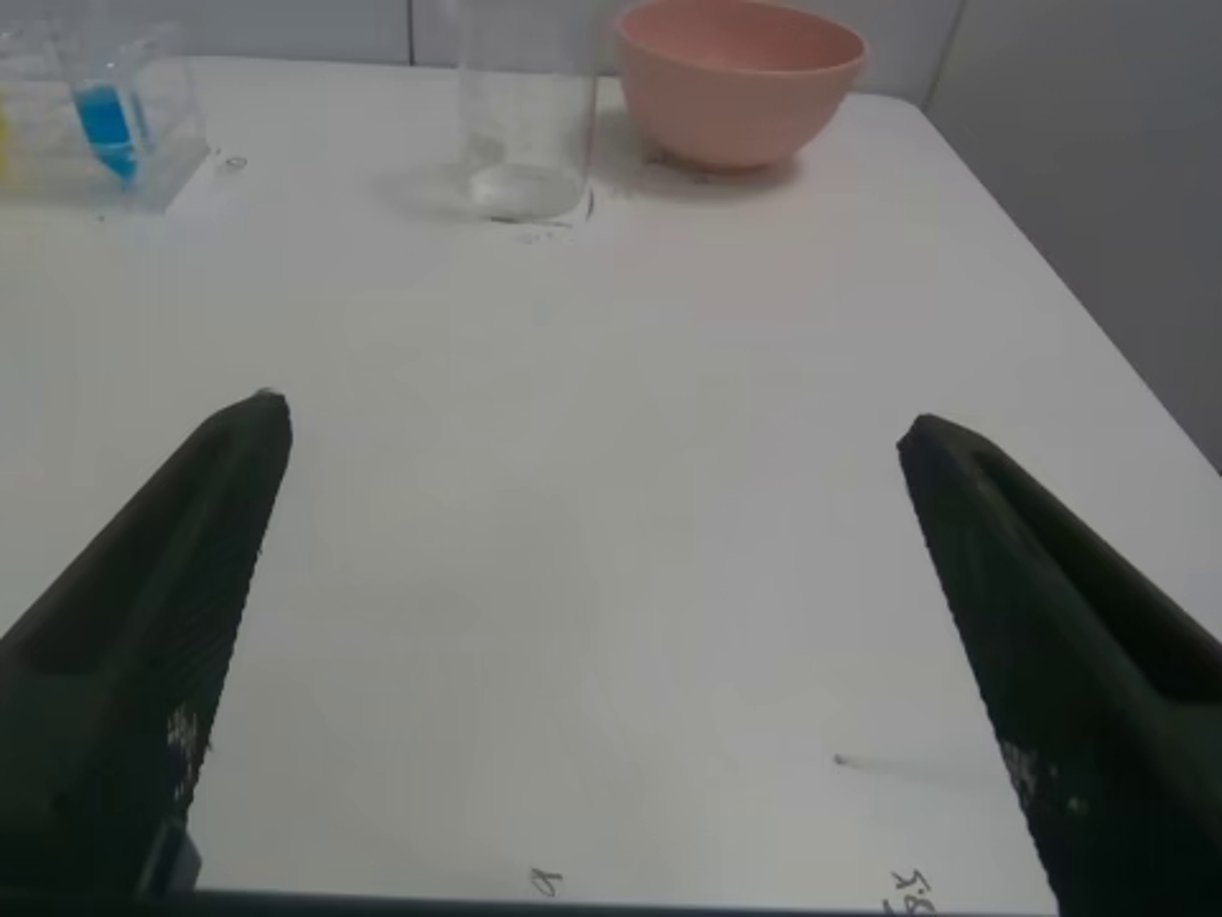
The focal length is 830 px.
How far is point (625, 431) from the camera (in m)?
0.332
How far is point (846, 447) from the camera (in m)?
0.332
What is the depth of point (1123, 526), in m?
0.306
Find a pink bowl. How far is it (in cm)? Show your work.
Pixel: (731, 115)
Edge pixels: (625, 85), (851, 85)
Apparent span = 851 - 625 = 226 px
True span: about 12.6 cm
Depth = focal length * true span / apparent span = 830 * 12.6 / 226 = 46.3 cm
